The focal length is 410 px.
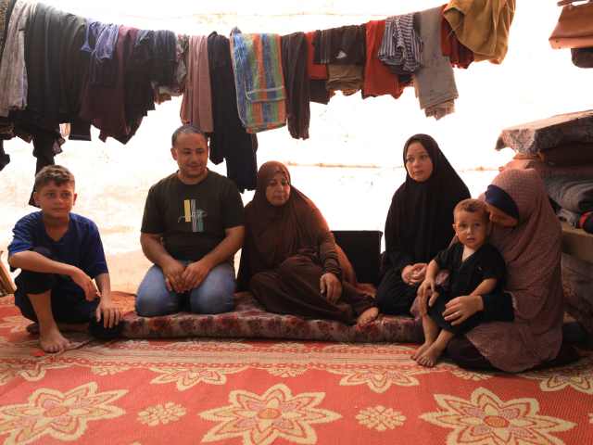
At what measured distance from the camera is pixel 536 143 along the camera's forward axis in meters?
2.36

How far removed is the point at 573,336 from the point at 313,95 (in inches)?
86.7

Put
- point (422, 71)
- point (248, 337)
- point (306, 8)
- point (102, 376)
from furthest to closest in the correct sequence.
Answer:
point (306, 8), point (422, 71), point (248, 337), point (102, 376)

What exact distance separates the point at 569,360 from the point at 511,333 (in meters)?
0.30

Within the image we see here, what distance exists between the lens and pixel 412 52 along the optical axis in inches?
106

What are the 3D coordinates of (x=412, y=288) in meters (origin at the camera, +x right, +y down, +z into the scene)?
(0.67, 0.38, 2.37)

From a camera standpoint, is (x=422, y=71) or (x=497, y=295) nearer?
(x=497, y=295)

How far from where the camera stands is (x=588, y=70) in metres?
3.39

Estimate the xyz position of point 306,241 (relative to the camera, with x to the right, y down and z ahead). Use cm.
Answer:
(7, 13, 282)

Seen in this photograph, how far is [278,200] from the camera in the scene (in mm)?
2783

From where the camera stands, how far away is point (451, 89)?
269cm

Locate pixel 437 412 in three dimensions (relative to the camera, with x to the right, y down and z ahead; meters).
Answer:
(0.50, 0.67, 1.46)

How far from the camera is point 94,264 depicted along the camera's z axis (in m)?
2.37

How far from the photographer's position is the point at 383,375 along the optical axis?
1770mm

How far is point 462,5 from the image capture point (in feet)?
8.48

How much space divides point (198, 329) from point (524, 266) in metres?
1.71

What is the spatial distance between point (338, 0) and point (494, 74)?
1.46 m

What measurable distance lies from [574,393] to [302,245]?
1.67m

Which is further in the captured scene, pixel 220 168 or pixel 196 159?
pixel 220 168

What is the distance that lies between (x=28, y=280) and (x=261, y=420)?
1493mm

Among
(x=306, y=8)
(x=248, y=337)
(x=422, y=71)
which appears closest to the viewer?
(x=248, y=337)

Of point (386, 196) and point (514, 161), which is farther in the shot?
point (386, 196)

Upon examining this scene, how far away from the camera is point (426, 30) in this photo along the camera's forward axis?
273 centimetres
